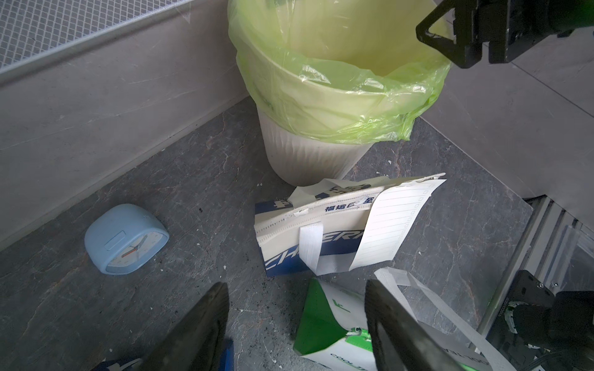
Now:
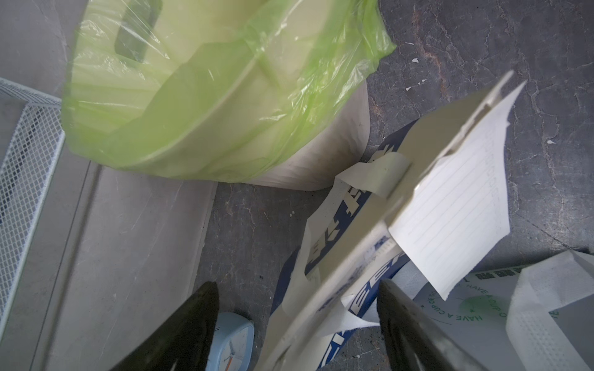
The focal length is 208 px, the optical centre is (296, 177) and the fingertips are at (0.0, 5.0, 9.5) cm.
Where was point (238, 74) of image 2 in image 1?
[370, 91]
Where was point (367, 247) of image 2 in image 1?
[364, 195]
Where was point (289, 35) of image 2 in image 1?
[395, 98]
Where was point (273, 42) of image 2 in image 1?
[391, 95]
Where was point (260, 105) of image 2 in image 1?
[360, 108]
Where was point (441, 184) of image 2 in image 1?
[398, 196]
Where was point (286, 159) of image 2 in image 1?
[325, 141]
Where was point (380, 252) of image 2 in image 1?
[362, 207]
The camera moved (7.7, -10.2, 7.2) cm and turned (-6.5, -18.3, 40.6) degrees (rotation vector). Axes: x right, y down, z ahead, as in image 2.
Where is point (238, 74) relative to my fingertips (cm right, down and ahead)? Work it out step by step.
Same point in image 1: (370, 91)
Lens distortion: small
Corrected for the turn = (370, 91) rotated by (6.5, 18.3, -40.6) degrees = (354, -9)
Disparity in x = 354 - 238 = 116 px
Pixels from centre = 354 - 296 = 58 px
Depth = (focal length × move right - pixels from centre × move ahead) / disparity = (208 × 7.7 - 58 × 7.2) / 116 = (1601.6 - 417.6) / 116 = 1184 / 116 = 10.2 cm
Right of the camera ≈ -2.9 cm
Down from the camera ≈ -4.7 cm
Offset = (right, down, depth) - fingertips = (-2.9, -4.7, 10.2) - (0.0, 5.0, 9.5) = (-2.9, -9.7, 0.7) cm
Between the fingers? no
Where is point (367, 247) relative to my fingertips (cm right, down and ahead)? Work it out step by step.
Same point in image 1: (364, 195)
Lens distortion: small
Corrected for the turn = (364, 195) rotated by (6.5, 18.3, -40.6) degrees = (430, 91)
Disparity in y = 91 - 247 = -156 px
Pixels from centre = 91 - 177 = -86 px
Depth = (focal length × move down - pixels from centre × move ahead) / disparity = (208 × (-10.2) - (-86) × 7.2) / (-156) = (-2121.6 - (-619.2)) / (-156) = -1502.4 / (-156) = 9.6 cm
Right of the camera ≈ 3.3 cm
Down from the camera ≈ 3.0 cm
Offset = (right, down, depth) - fingertips = (3.3, 3.0, 9.6) - (0.0, 5.0, 9.5) = (3.3, -2.0, 0.1) cm
Between the fingers? maybe
